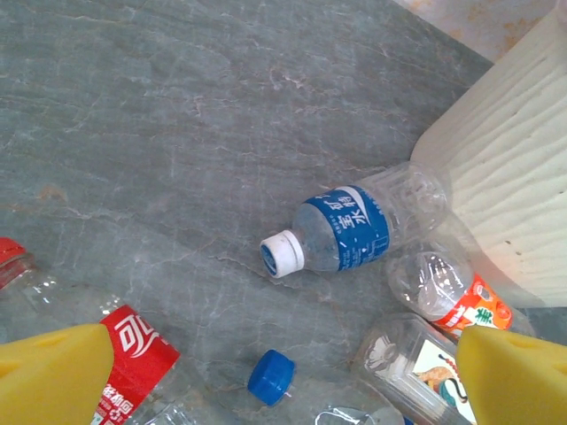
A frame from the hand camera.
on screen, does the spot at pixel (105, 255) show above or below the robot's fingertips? Above.
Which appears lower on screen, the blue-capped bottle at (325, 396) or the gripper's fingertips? The blue-capped bottle at (325, 396).
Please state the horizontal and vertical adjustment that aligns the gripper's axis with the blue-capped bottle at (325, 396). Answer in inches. Right 1.2in; down 5.7in.
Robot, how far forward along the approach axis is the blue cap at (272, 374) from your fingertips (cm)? Around 8.0cm.
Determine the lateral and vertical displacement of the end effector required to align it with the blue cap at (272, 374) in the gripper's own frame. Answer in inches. Left 0.3in; down 4.3in.
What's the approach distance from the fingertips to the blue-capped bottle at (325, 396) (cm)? Around 9.1cm.
